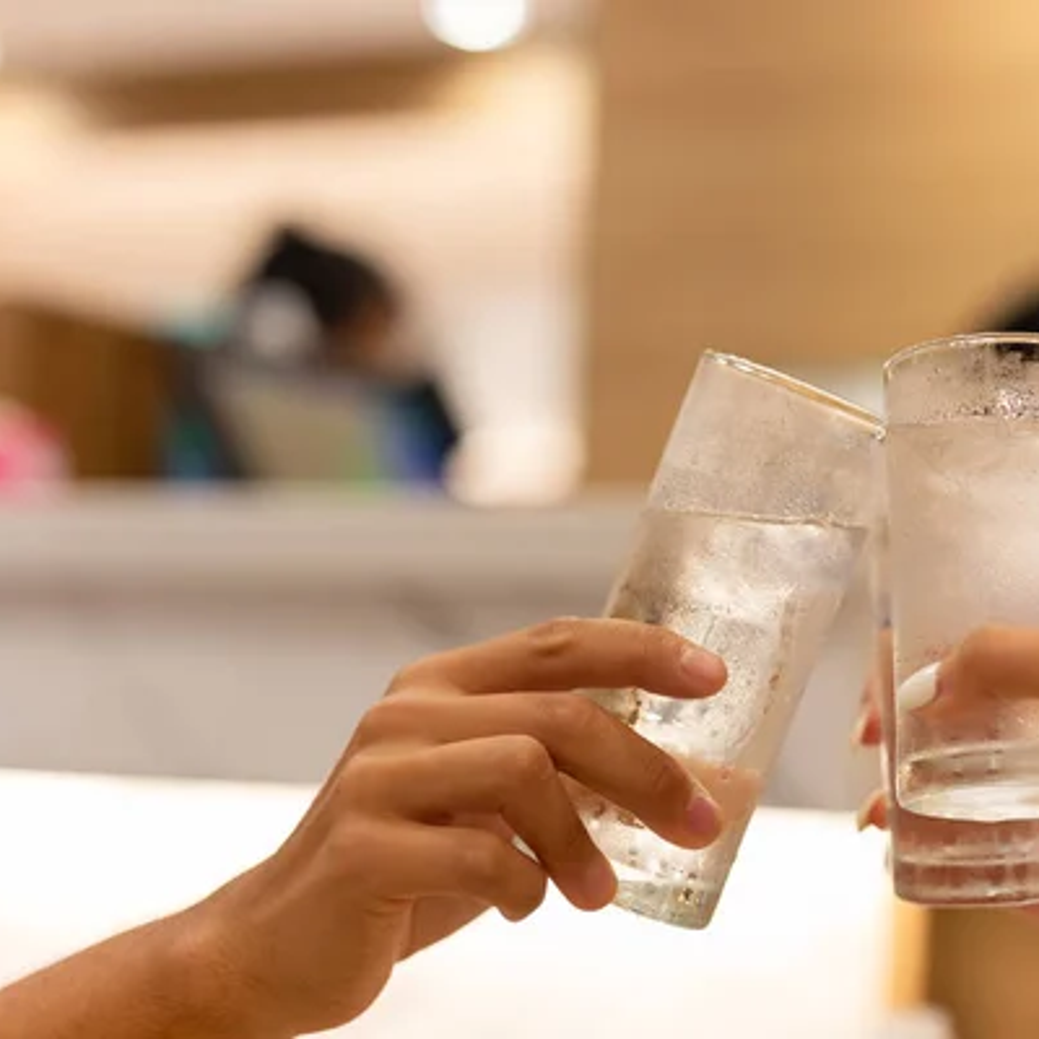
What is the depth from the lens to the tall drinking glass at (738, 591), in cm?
66.6
